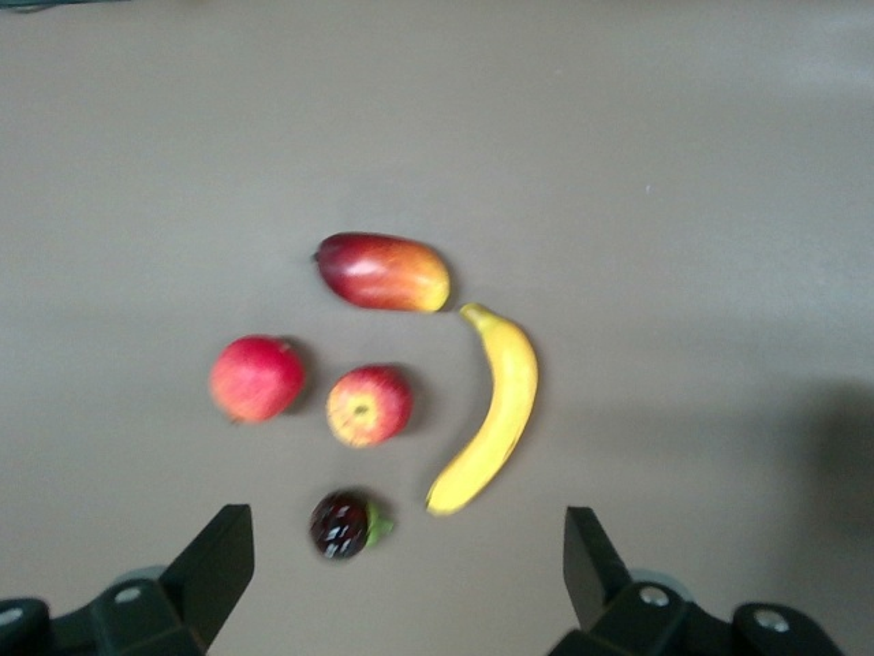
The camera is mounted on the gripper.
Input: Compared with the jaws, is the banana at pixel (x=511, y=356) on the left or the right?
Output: Right
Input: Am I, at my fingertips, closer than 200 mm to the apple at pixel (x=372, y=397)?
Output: No
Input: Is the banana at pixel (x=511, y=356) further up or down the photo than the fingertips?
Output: Up
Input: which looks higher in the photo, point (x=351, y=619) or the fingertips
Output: The fingertips
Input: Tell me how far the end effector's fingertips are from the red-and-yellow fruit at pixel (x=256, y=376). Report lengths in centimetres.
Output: 33.1 cm
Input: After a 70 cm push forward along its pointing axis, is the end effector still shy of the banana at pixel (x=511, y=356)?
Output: No
